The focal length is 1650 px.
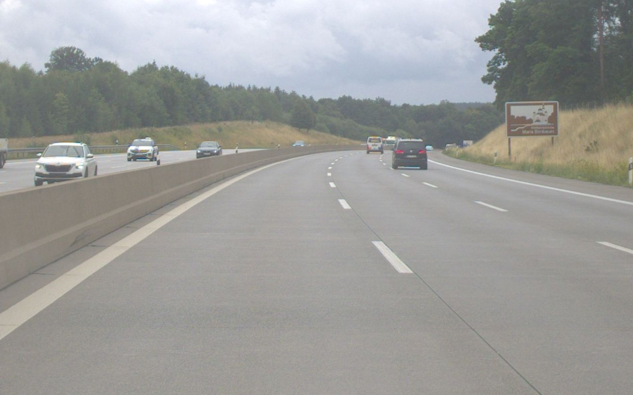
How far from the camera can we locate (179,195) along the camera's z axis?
1518 inches

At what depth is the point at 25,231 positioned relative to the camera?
58.1ft

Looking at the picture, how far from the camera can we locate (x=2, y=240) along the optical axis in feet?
53.0

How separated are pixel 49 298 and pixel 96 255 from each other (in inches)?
216

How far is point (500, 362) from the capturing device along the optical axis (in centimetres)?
1143

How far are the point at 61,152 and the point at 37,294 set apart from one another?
43150 mm

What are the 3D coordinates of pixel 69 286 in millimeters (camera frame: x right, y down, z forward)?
(-2538, 908, 16930)

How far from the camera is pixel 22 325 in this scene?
13.4m

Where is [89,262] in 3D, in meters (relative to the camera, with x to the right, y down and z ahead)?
(-2.77, 0.78, 20.16)

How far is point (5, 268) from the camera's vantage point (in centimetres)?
1599

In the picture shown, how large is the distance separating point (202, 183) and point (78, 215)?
925 inches

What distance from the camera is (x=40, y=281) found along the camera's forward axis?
17331mm

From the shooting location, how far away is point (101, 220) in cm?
2395

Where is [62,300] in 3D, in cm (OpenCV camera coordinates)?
(-240, 97, 1554)

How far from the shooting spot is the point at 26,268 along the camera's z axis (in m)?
17.0
